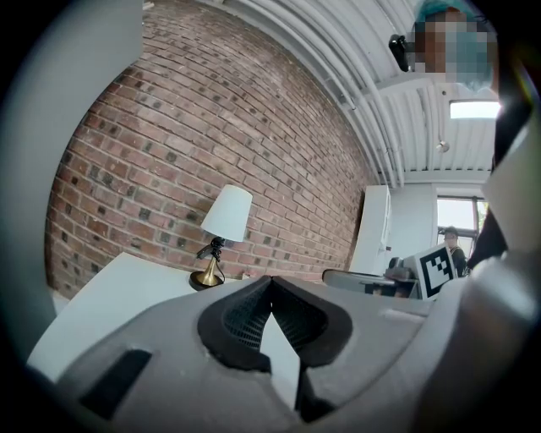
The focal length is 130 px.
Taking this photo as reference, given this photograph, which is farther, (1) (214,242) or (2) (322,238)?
(2) (322,238)

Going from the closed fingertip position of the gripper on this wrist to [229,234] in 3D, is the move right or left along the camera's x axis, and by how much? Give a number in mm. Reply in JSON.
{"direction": "left", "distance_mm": 139}

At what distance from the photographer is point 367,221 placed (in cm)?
125.2

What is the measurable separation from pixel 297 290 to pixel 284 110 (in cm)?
91.7

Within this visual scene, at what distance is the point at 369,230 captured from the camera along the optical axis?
1.201m

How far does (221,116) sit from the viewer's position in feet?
1.559

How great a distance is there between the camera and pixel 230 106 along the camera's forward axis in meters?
0.491

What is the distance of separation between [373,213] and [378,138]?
1.001 m

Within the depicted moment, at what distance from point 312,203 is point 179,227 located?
2.542 feet

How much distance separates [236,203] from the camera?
0.413 metres

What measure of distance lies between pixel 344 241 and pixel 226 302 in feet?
4.620

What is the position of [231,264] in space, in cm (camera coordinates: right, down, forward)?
(-18.4, 23.7, 56.0)

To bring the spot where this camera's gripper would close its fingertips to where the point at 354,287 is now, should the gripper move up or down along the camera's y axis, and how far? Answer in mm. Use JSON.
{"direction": "down", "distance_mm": 42}

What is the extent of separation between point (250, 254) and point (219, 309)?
0.582m

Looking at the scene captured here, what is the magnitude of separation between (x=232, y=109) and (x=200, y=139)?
0.735 feet

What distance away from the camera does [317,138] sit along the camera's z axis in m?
0.855

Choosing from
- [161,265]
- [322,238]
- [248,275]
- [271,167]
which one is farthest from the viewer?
[322,238]

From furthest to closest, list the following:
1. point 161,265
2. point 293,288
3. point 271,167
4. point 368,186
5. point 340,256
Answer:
point 368,186
point 340,256
point 271,167
point 161,265
point 293,288

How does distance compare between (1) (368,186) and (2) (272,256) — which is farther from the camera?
(1) (368,186)

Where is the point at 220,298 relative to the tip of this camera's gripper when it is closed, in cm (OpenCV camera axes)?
(-3.9, 0.0, -4.2)

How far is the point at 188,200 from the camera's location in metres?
0.445

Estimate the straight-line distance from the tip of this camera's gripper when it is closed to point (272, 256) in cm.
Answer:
61.1

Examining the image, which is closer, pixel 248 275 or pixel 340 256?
pixel 248 275

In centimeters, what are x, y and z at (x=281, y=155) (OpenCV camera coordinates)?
(6.4, -33.0, 68.0)

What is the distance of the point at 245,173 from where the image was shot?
571 mm

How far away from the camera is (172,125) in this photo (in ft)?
1.217

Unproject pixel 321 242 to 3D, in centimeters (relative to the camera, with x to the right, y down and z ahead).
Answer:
(40.3, 22.6, 95.6)
